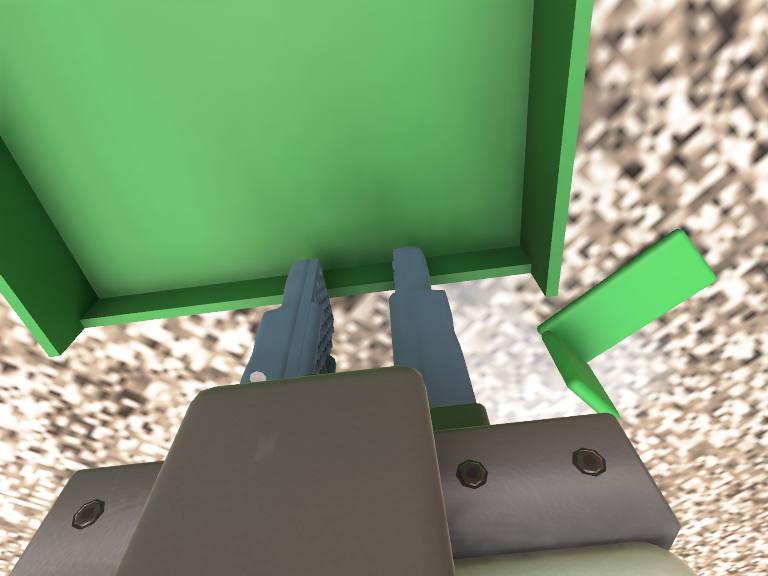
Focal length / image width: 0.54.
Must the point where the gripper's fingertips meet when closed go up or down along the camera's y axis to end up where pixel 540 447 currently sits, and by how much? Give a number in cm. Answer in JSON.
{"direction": "down", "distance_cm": 2.6}

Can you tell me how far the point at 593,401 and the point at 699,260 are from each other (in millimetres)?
73

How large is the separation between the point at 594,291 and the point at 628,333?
0.031 meters

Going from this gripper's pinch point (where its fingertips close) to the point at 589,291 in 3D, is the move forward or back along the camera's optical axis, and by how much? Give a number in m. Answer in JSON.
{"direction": "forward", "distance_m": 0.026}

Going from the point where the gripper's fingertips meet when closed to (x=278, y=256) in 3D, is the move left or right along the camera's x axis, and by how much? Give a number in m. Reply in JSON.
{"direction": "left", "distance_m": 0.033}

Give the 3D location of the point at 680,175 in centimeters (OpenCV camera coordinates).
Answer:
(11.1, -4.2, 15.9)

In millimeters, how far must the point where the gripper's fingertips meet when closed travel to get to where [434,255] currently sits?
32

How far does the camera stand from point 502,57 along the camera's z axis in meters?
0.131

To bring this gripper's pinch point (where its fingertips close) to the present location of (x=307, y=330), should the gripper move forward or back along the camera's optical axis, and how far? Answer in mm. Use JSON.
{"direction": "back", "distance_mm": 41}

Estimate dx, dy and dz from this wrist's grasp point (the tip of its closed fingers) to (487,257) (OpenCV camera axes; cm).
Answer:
(4.8, -1.1, 0.5)

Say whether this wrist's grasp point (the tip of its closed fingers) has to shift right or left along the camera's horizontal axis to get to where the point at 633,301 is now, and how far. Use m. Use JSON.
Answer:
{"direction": "right", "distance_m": 0.117}

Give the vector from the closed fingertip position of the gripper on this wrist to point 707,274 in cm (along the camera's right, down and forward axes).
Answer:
(14.4, -0.5, 2.0)

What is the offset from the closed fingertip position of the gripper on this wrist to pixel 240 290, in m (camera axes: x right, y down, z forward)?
(-0.048, 0.002, 0.007)

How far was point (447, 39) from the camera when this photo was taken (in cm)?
12.8

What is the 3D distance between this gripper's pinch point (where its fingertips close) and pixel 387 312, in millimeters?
35

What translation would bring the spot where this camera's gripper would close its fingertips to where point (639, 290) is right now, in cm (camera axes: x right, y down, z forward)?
(11.7, 0.2, 2.3)

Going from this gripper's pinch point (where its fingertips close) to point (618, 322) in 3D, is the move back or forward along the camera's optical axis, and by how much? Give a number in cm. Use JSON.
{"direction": "forward", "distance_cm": 3.2}

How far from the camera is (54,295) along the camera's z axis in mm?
152

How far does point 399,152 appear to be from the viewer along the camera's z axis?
5.74 inches

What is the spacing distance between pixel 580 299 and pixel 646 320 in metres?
0.034
